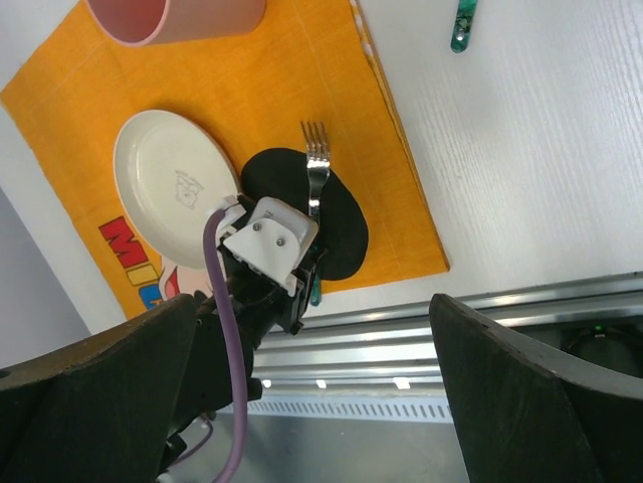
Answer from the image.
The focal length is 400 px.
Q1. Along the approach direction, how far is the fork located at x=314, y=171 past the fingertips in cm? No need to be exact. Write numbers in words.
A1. Twenty-three centimetres

